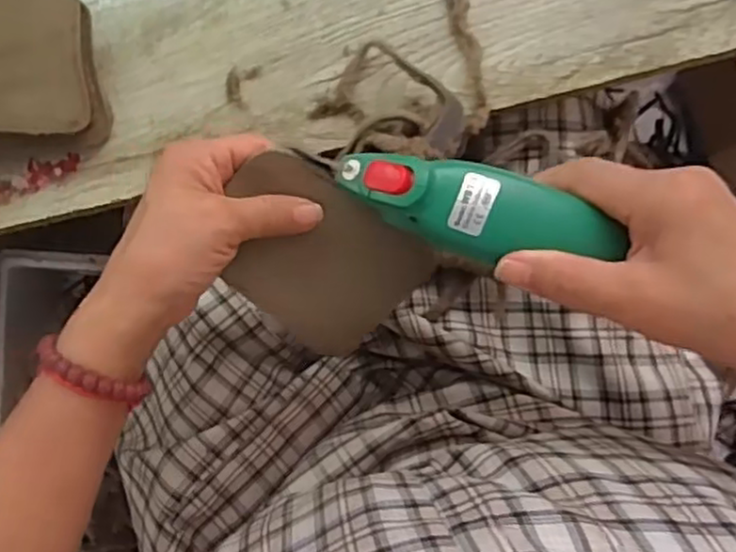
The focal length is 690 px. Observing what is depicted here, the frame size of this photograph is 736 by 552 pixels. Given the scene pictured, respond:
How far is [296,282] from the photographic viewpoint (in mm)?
378

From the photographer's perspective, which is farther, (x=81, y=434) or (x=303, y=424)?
(x=303, y=424)

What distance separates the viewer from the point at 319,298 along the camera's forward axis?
0.38 metres

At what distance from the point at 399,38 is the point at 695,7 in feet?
0.57

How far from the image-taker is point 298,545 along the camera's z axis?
28.1cm

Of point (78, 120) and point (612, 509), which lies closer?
point (612, 509)

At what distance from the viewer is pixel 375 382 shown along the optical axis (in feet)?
1.72

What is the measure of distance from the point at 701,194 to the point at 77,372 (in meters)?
0.28

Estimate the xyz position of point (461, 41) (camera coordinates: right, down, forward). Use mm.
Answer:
(55, -143, 461)

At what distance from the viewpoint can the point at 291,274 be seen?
1.234 feet

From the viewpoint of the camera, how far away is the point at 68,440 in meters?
0.31

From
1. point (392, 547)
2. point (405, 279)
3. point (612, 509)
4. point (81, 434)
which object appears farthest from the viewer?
point (405, 279)

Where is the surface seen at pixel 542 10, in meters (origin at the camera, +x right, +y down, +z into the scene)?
(0.104, -0.161, 0.467)

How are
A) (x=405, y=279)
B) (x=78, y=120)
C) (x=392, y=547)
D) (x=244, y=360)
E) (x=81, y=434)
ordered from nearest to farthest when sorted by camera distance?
1. (x=392, y=547)
2. (x=81, y=434)
3. (x=405, y=279)
4. (x=78, y=120)
5. (x=244, y=360)

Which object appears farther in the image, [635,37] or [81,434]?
[635,37]

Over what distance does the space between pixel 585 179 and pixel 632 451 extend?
0.431 ft

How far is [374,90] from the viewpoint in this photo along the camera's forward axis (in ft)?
1.52

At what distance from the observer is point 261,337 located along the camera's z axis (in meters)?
0.47

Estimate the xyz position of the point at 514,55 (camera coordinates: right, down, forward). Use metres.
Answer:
(0.087, -0.134, 0.463)

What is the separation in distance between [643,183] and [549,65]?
0.561 ft

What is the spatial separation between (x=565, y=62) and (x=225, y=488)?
346 mm

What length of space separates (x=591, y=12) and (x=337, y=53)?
0.15 m

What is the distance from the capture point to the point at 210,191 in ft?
1.10
